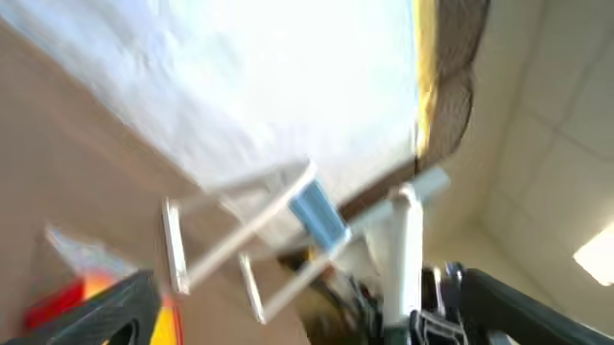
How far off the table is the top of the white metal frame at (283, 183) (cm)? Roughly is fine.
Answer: Its top is 26 cm up.
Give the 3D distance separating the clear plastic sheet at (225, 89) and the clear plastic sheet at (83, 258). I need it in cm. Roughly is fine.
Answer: Approximately 42 cm.
